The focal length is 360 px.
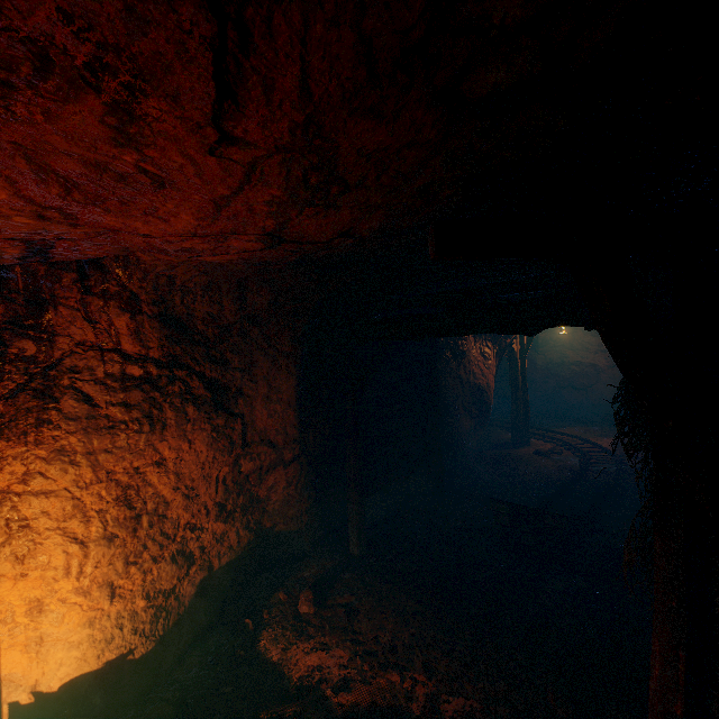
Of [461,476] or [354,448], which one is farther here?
[461,476]

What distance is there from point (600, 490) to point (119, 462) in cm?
922

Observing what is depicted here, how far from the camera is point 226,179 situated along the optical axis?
174 centimetres

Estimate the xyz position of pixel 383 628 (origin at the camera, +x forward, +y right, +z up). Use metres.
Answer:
(4.65, 0.31, -3.48)

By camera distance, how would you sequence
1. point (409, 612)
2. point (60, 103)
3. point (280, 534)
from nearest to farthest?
1. point (60, 103)
2. point (409, 612)
3. point (280, 534)

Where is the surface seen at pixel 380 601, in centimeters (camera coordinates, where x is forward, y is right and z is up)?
(502, 29, -338)

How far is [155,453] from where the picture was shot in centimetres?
429

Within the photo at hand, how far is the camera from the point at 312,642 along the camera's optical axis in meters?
4.52

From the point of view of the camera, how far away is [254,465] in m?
5.49

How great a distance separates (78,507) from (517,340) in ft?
38.0

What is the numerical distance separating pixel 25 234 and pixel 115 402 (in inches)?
78.6

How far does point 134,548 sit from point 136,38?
4.81m

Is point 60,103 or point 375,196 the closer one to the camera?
point 60,103

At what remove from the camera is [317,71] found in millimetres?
1101

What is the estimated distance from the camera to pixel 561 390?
15727 mm

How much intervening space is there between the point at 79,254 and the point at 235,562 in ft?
14.7

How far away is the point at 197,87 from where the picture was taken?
42.6 inches

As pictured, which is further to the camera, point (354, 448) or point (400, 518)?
point (400, 518)

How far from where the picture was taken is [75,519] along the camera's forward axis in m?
3.66

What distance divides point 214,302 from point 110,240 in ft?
5.66

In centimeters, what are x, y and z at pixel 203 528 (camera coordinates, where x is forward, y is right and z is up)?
(491, -212, -231)

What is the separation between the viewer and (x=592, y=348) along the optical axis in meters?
14.5

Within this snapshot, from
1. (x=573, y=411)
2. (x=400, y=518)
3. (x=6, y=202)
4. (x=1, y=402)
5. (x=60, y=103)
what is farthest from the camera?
(x=573, y=411)
